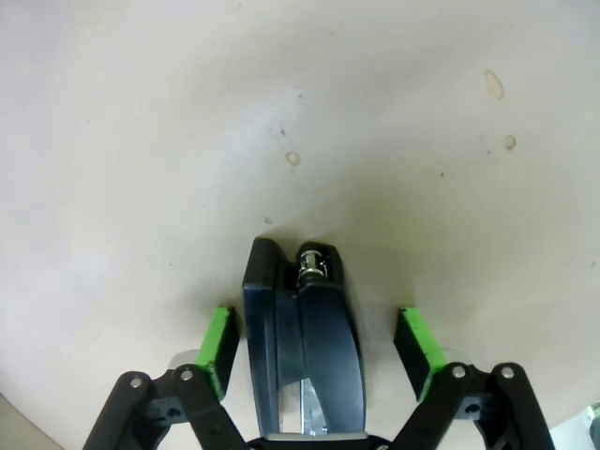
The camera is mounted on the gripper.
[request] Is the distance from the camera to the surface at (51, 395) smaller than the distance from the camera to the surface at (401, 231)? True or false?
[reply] False
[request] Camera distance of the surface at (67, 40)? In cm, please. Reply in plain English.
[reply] The surface at (67, 40) appears at a camera distance of 10.0 centimetres.
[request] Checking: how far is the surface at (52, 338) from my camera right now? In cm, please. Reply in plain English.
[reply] Seen from the camera, the surface at (52, 338) lies at a depth of 17.5 centimetres.
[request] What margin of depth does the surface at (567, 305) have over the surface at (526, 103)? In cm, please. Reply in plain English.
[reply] The difference in camera distance, the surface at (567, 305) minus the surface at (526, 103), is 3.6 centimetres.
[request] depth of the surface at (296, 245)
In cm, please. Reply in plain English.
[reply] The surface at (296, 245) has a depth from the camera of 13.1 centimetres.
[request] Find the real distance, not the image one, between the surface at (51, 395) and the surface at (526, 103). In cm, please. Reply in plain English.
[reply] Between the surface at (51, 395) and the surface at (526, 103), the distance is 37.4 centimetres.
